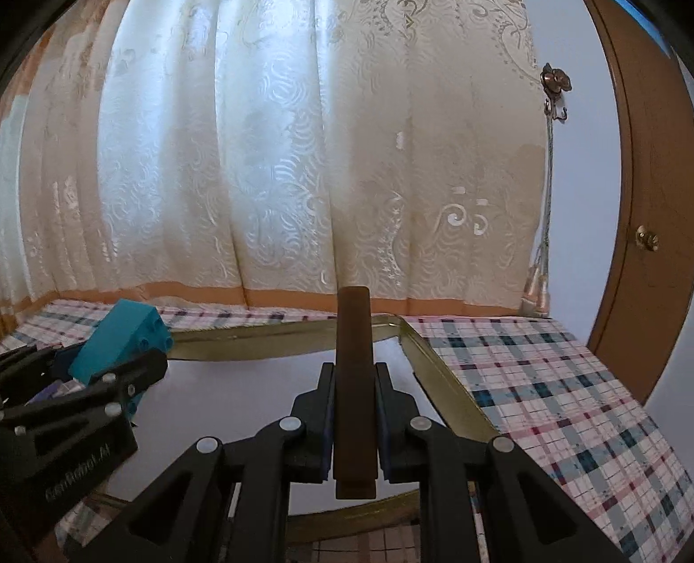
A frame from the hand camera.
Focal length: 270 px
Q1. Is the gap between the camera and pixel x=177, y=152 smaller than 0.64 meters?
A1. Yes

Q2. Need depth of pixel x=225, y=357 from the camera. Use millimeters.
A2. 269 millimeters

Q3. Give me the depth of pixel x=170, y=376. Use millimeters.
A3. 231 millimeters

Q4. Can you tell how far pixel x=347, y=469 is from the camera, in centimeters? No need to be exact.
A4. 8 centimeters

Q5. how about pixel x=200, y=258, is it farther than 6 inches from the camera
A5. Yes

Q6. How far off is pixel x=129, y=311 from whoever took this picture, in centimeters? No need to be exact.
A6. 12 centimeters

